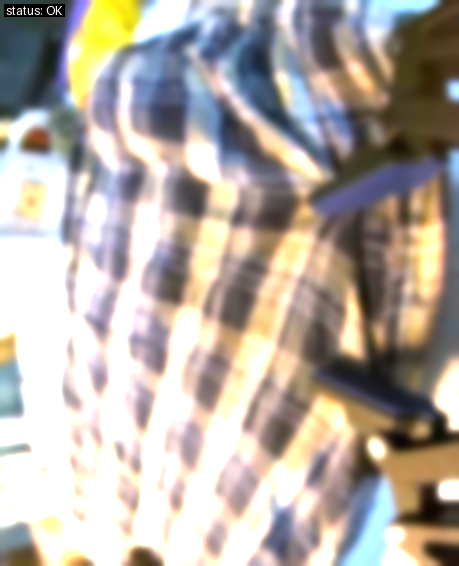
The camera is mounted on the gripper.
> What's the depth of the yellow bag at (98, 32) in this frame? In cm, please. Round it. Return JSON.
{"value_cm": 18}
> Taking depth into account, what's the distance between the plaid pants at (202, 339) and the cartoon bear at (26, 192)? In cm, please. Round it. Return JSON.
{"value_cm": 25}
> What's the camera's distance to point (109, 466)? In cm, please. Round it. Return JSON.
{"value_cm": 21}
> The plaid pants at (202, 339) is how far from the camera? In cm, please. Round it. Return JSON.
{"value_cm": 15}
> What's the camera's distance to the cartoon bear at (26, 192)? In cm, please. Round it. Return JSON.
{"value_cm": 27}
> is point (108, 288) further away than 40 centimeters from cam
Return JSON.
{"value": false}
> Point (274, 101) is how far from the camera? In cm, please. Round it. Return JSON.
{"value_cm": 11}
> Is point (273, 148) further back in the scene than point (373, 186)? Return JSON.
{"value": true}
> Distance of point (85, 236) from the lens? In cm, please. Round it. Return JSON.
{"value_cm": 19}
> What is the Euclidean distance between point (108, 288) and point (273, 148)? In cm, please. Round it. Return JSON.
{"value_cm": 13}
